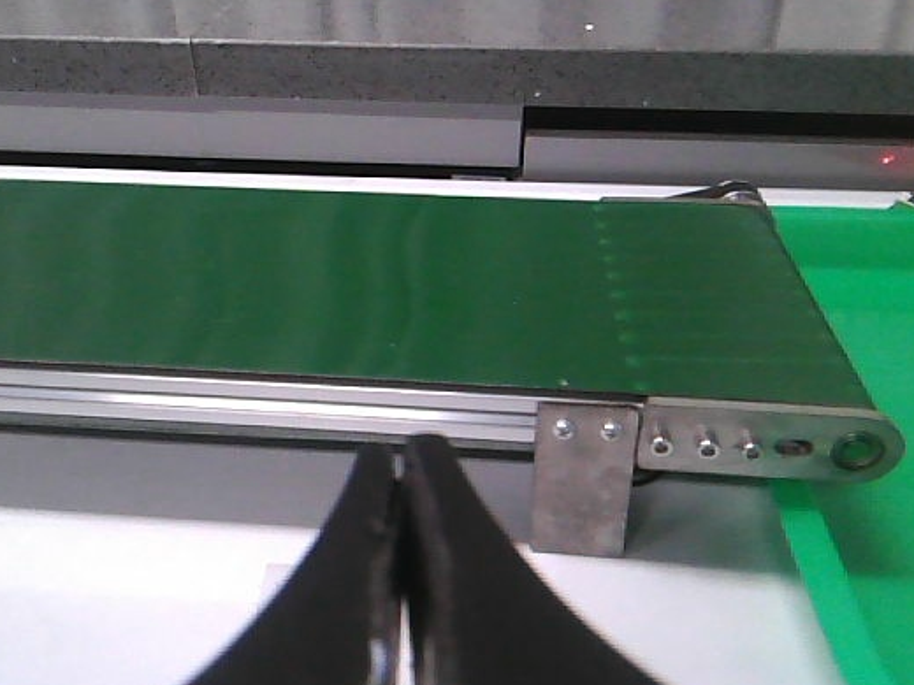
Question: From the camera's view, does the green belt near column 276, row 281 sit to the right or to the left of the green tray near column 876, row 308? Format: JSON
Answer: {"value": "left"}

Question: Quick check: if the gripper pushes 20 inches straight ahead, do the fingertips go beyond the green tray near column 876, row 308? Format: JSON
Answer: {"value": true}

